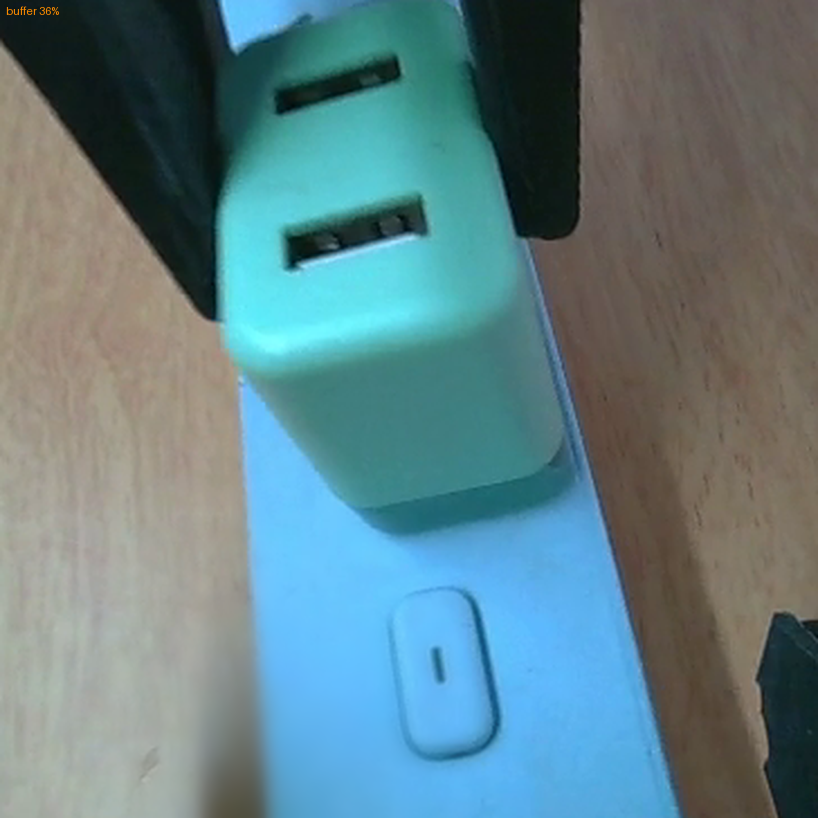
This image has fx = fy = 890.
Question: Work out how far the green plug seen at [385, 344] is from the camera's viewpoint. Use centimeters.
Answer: 7 centimetres

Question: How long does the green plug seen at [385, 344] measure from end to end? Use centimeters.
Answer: 5 centimetres

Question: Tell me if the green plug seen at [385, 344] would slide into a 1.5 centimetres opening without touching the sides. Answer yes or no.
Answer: no

